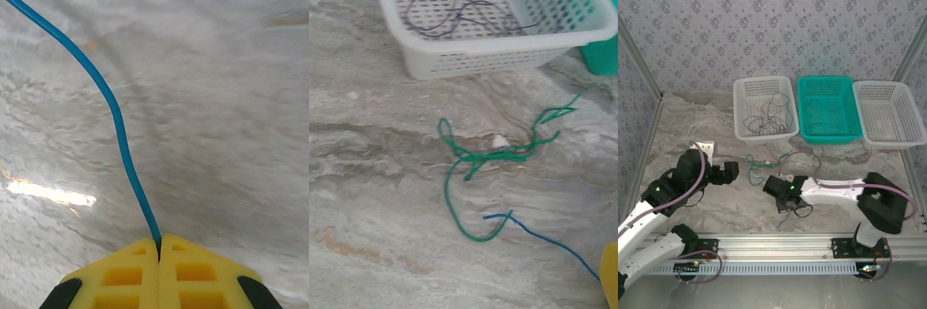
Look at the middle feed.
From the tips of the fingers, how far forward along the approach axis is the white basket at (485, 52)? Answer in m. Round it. 0.22 m
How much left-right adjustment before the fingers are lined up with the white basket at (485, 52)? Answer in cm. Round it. right 4 cm
